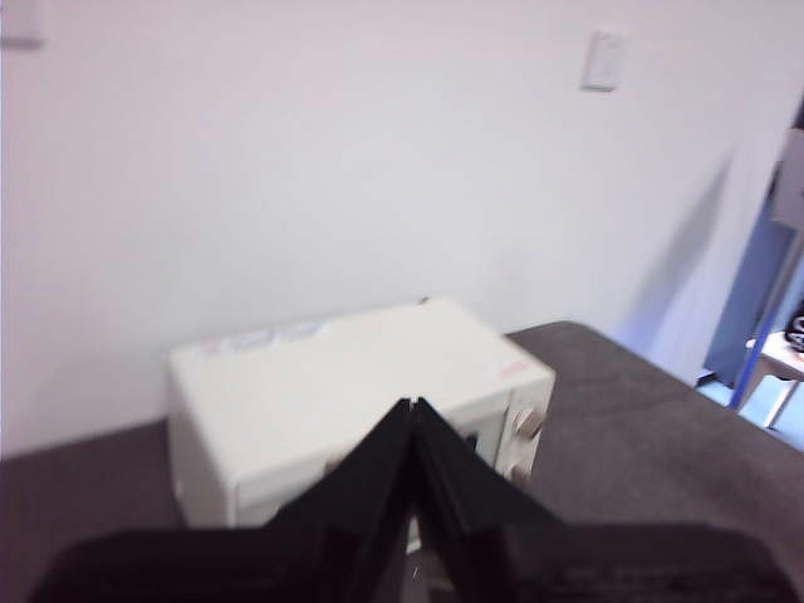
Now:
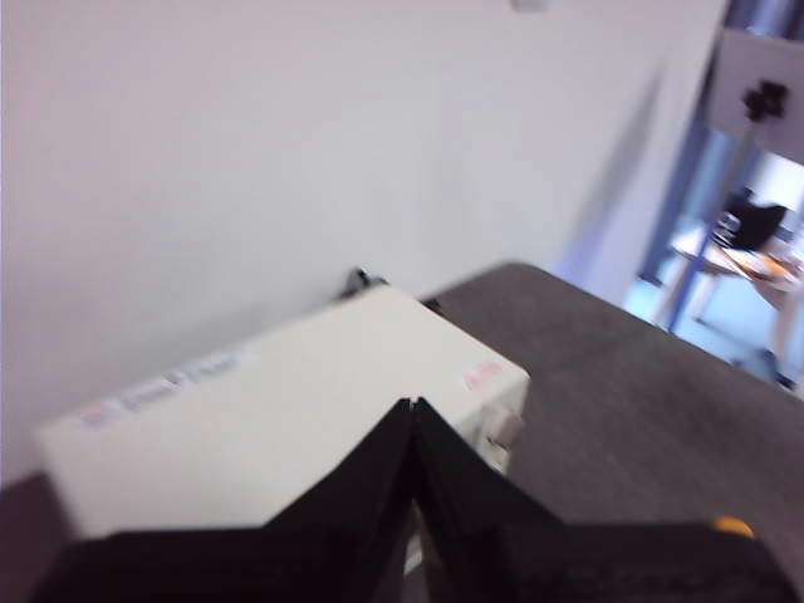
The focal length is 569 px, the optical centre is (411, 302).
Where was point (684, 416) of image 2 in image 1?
[716, 471]
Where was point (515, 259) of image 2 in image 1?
[573, 320]
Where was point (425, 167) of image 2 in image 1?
[494, 218]
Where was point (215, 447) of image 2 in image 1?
[291, 381]
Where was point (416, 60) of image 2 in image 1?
[496, 127]
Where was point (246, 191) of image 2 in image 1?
[343, 212]
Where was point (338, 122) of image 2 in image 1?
[424, 168]
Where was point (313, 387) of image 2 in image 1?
[373, 356]
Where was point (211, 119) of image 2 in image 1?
[326, 151]
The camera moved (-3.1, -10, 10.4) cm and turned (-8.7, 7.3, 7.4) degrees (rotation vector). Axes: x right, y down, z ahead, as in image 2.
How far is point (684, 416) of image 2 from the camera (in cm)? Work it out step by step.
In image 1: (716, 471)
Lens distortion: small
Without the rotation = (716, 471) rotated by (8.7, -7.3, -7.4) degrees = (634, 341)
Shift in y = 341 − 416 = -75 px
Pixels from centre = 341 − 302 = 39 px
Depth = (focal length × move down − pixels from centre × move ahead) ÷ shift = (569 × (-10) − 39 × 10.4) ÷ (-75) = (-5690 − 405.6) ÷ (-75) = -6095.6 ÷ (-75) = 81.3 cm
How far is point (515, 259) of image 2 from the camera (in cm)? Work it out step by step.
In image 1: (573, 320)
Lens distortion: small
Without the rotation = (573, 320) rotated by (8.7, -7.3, -7.4) degrees = (494, 218)
Shift in y = 218 − 259 = -41 px
Pixels from centre = 218 − 302 = -84 px
Depth = (focal length × move down − pixels from centre × move ahead) ÷ shift = (569 × (-10) − (-84) × 10.4) ÷ (-41) = (-5690 − (-873.6)) ÷ (-41) = -4816.4 ÷ (-41) = 117.5 cm
